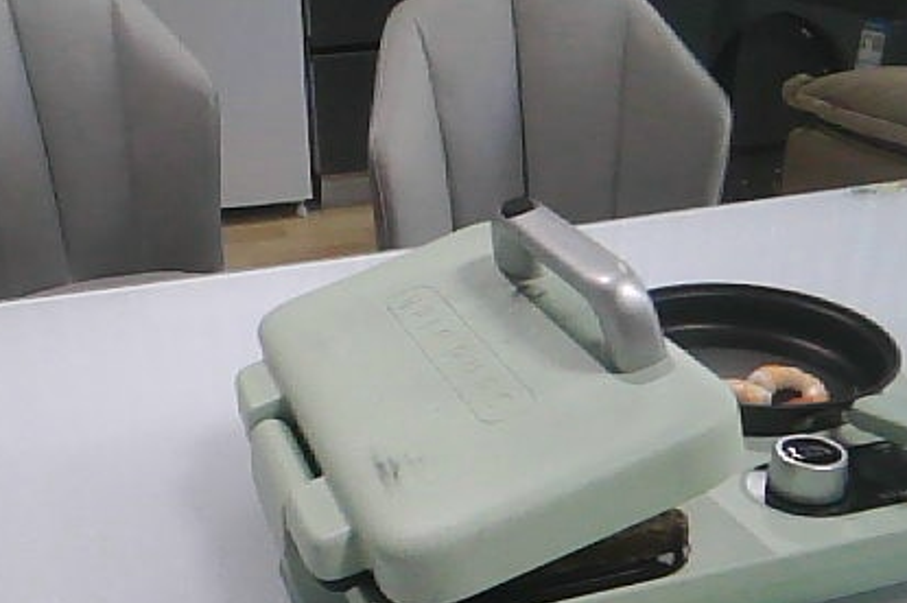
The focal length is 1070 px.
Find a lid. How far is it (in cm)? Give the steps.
Location: (492, 418)
Edges: (282, 490), (659, 329)
Apparent size = sqrt((659 - 282)^2 + (490 - 329)^2) = 410 px
Actual size ≈ 17.9 cm
Depth = focal length * actual size / apparent size = 1070 * 17.9 / 410 = 46.7 cm
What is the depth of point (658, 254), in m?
0.944
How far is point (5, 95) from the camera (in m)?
1.626
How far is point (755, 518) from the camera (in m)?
0.486
